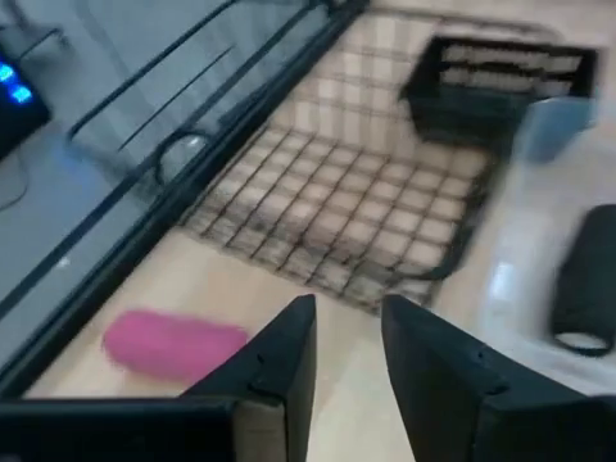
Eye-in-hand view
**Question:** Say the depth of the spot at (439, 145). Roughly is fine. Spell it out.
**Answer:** thirty-nine centimetres

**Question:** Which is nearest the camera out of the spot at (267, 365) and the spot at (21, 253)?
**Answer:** the spot at (267, 365)

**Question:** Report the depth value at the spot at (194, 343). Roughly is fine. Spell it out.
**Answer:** twenty-seven centimetres

